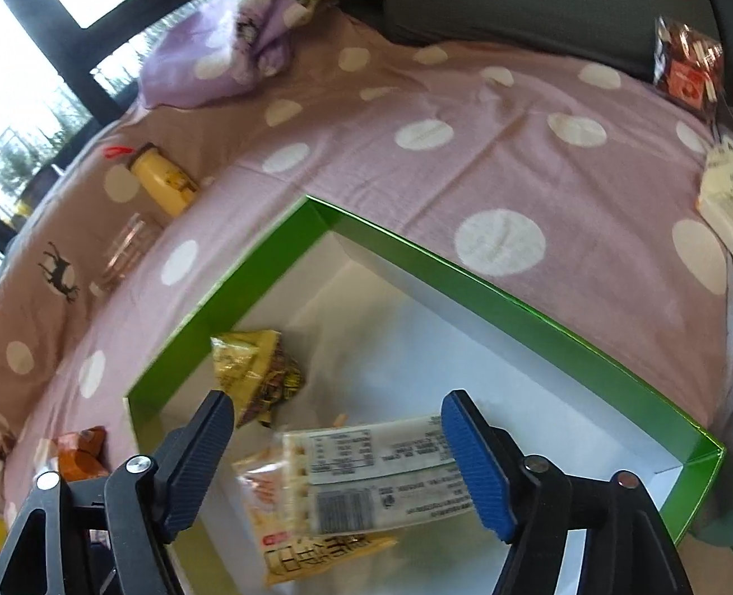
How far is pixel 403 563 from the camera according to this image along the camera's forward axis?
0.477ft

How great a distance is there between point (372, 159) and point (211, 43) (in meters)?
0.389

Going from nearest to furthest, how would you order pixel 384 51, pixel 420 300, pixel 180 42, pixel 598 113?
pixel 420 300 → pixel 598 113 → pixel 180 42 → pixel 384 51

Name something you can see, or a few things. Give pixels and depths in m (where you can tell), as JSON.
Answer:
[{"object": "clear cracker pack", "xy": [376, 476]}, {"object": "red snack packet", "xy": [687, 64]}, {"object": "yellow packet", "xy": [309, 548], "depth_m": 0.137}, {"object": "green-rimmed white box", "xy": [241, 280], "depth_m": 0.223}, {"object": "gold snack bag", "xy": [258, 375], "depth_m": 0.202}, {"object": "yellow bottle", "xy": [163, 184], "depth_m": 0.462}]

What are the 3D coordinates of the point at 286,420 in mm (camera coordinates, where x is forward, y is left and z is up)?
(221, 54, -84)

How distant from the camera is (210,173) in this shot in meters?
0.517

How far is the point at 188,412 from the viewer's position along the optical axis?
0.786ft

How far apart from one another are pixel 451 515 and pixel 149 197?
1.967 feet

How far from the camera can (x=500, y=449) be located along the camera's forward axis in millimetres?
79

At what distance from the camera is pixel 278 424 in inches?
8.73

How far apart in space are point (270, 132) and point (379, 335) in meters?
0.452

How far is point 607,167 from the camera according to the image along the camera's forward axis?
25.0cm

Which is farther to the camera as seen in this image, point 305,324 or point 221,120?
point 221,120

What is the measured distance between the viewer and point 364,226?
0.194 metres

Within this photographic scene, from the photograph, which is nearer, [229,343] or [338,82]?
[229,343]

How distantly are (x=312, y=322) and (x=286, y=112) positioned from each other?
0.464 meters

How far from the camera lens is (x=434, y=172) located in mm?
316

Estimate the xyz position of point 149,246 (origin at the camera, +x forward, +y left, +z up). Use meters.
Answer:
(0.471, 0.345, 0.084)
